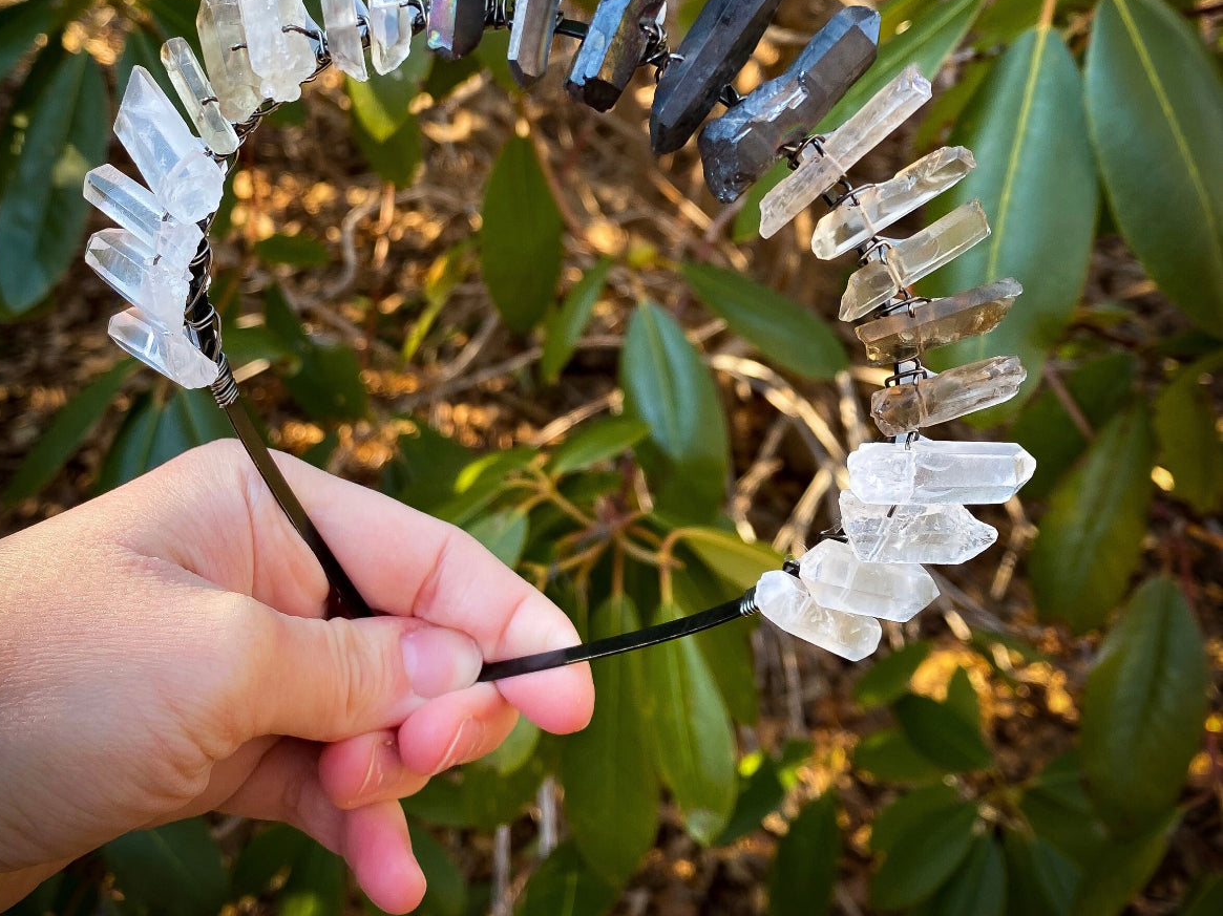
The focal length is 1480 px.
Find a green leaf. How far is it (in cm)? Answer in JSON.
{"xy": [1028, 199], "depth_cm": 33.7}
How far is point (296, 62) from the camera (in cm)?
27.6
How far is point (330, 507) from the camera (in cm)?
33.8
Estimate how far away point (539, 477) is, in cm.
40.3
